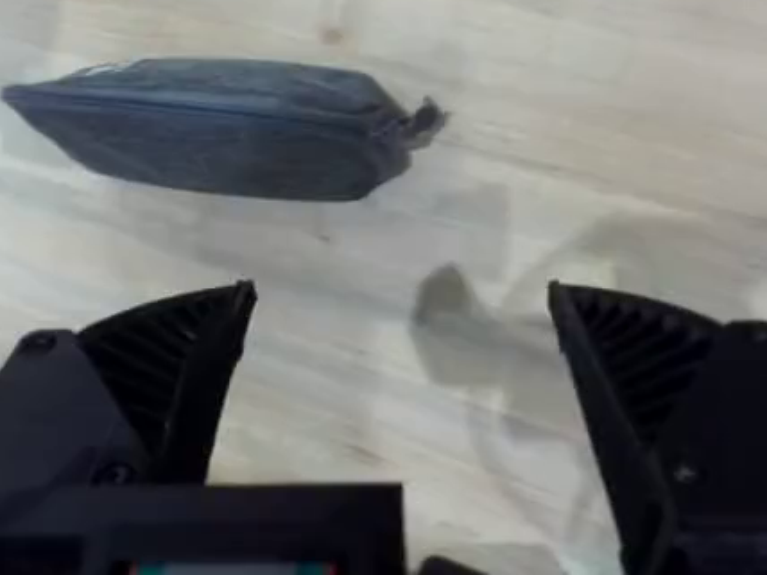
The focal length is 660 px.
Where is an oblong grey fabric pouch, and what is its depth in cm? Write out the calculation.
Location: (253, 128)
Edges: (12, 106), (426, 144)
Size in pixels = √((426 - 12)² + (144 - 106)²) = 416 px
Actual size ≈ 23.9 cm
Depth = focal length × actual size / size in pixels = 660 × 23.9 / 416 = 37.9 cm
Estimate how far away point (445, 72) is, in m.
0.406
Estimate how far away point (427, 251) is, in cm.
41.1
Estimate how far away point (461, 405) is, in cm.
40.7
